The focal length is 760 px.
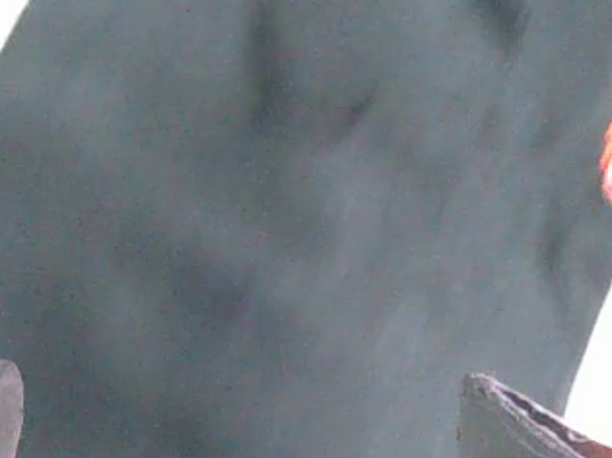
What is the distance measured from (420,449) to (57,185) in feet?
0.557

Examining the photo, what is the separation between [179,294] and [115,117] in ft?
0.182

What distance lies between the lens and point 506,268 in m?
0.284

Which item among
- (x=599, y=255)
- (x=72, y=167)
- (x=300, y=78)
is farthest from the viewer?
(x=599, y=255)

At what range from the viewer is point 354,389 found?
0.274 metres

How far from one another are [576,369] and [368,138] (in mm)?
152

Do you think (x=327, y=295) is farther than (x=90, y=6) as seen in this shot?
Yes

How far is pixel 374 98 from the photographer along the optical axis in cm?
25.0

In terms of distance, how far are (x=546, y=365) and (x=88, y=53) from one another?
0.212m

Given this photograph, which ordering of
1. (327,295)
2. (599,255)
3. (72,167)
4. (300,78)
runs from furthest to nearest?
1. (599,255)
2. (327,295)
3. (300,78)
4. (72,167)

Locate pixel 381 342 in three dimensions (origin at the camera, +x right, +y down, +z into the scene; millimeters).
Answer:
(27, 41, 273)

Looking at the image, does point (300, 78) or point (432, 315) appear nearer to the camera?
point (300, 78)

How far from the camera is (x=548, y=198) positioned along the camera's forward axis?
28.6 centimetres

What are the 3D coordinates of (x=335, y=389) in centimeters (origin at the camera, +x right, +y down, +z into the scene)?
(1.0, 5.8, 27.1)

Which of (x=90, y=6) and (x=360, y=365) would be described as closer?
(x=90, y=6)

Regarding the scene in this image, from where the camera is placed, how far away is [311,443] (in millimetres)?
267

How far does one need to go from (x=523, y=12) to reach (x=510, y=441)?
0.632 ft

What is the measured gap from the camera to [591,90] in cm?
28.5

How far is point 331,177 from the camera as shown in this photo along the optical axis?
24.8 centimetres

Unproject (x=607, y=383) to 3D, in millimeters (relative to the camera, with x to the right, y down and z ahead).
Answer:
(134, 69, 340)

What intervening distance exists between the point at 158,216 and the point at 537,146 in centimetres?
14.2

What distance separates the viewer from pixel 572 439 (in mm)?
105

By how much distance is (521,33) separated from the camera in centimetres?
27.3
